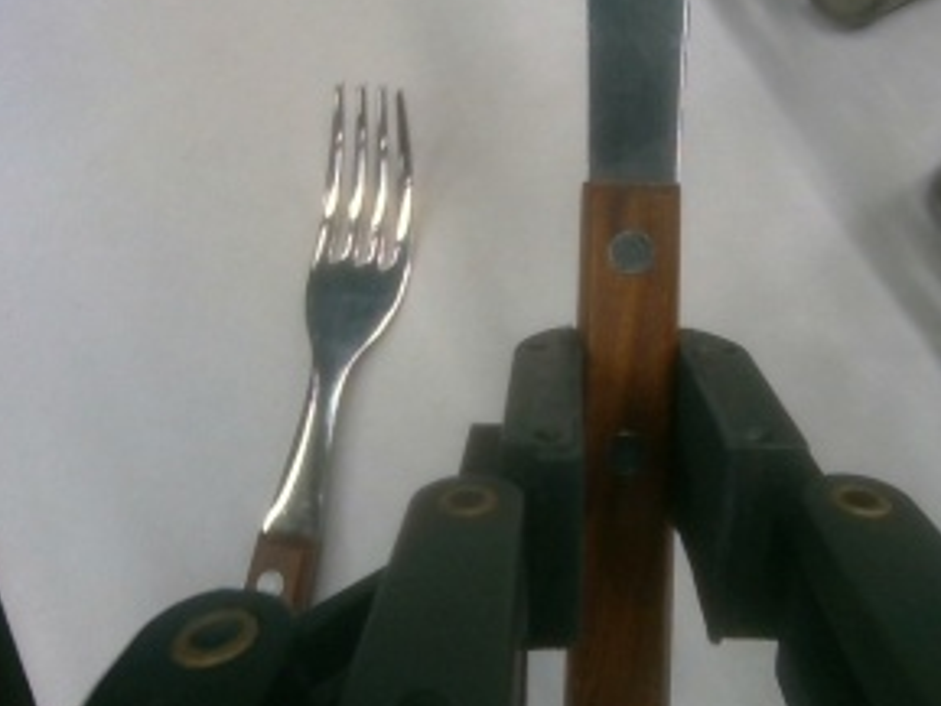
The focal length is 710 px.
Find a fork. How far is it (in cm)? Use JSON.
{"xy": [359, 268], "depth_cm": 17.7}
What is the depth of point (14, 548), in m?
0.16
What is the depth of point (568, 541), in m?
0.07
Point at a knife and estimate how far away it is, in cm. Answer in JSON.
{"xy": [617, 486], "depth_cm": 8.7}
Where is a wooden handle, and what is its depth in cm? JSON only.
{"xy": [281, 570], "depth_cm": 15.4}
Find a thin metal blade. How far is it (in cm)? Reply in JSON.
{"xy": [636, 131], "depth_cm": 8.8}
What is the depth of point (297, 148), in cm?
18.6
